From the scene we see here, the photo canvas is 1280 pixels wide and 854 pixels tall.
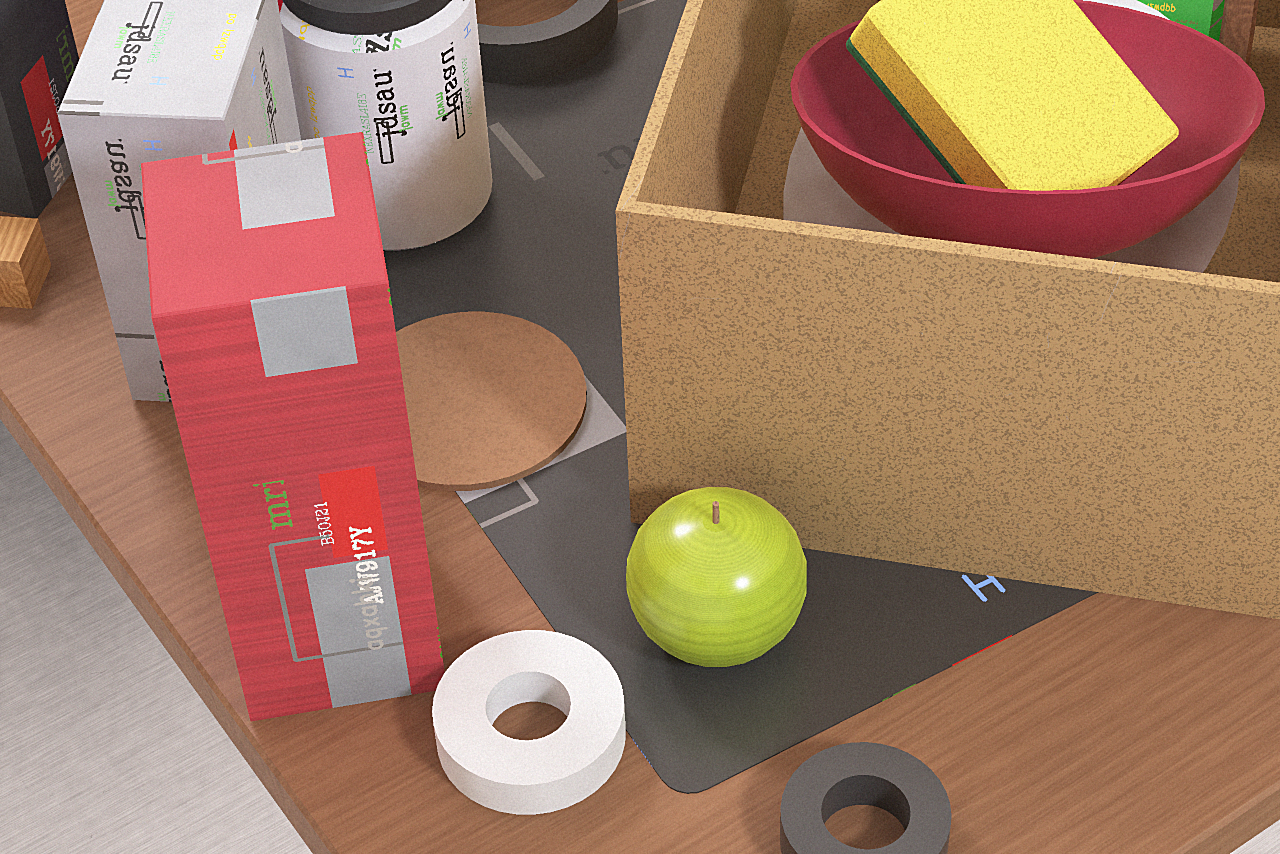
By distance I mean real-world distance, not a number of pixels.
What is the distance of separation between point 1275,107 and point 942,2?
0.268m

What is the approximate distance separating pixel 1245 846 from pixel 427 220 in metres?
1.008

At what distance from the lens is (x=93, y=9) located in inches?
48.88

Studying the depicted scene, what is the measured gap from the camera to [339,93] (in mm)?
1037

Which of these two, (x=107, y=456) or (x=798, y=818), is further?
(x=107, y=456)

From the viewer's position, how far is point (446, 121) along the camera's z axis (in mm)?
1060

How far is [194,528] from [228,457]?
18.3cm

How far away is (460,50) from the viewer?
1.045m

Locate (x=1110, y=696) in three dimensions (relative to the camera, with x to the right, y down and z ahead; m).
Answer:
(0.180, 0.103, 0.925)

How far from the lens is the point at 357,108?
3.415 feet

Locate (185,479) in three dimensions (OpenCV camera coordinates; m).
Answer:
(-0.191, 0.022, 1.016)

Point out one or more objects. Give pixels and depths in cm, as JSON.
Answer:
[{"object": "sponge", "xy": [1012, 91], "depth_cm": 95.6}]

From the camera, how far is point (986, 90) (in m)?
0.954

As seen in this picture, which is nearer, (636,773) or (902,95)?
(636,773)

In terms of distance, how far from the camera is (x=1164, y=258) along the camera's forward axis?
101.5 centimetres

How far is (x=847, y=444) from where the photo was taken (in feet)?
3.049

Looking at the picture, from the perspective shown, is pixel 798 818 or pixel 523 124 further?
pixel 523 124

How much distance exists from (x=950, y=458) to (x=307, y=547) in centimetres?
24.6
